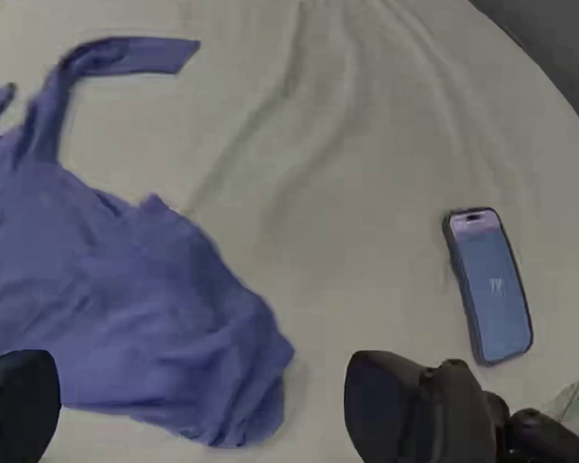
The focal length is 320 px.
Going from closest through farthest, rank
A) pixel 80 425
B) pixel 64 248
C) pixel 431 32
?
pixel 80 425, pixel 64 248, pixel 431 32

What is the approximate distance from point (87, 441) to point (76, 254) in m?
0.188

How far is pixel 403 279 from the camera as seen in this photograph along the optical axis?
11.61 inches

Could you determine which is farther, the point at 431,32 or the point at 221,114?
the point at 431,32

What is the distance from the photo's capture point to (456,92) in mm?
417

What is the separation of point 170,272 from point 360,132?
0.872 feet

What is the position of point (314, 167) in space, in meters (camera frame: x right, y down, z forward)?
(0.029, -0.068, 0.342)

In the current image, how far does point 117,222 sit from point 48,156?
175 mm

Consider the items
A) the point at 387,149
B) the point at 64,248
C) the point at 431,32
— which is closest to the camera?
the point at 64,248

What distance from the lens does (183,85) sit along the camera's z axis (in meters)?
0.393

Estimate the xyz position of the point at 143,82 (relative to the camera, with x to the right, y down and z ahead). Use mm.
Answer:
(-205, -220, 395)

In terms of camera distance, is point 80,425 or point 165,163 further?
point 165,163

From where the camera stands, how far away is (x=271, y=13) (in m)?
0.497

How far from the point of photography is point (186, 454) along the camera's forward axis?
21.5cm

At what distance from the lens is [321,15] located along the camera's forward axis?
0.498 m

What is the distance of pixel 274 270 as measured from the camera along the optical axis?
0.949 ft

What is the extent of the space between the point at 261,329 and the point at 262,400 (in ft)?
0.196

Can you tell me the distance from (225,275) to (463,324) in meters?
0.234

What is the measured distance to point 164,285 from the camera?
0.854 ft

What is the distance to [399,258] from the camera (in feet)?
0.996

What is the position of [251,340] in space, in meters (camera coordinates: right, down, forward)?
(-0.028, 0.090, 0.251)

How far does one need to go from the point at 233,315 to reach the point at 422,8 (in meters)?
0.697
